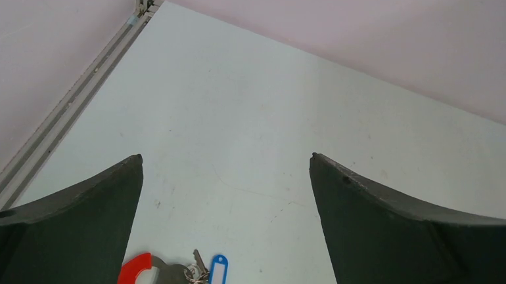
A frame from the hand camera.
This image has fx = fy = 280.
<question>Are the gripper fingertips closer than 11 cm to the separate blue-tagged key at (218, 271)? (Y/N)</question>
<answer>N</answer>
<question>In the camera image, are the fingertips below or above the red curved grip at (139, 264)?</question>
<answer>above</answer>
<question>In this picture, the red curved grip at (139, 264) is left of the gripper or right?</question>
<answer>left</answer>
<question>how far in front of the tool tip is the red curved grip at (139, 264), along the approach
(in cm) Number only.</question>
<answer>1.5</answer>
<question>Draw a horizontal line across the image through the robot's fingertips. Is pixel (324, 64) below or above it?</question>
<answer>above</answer>
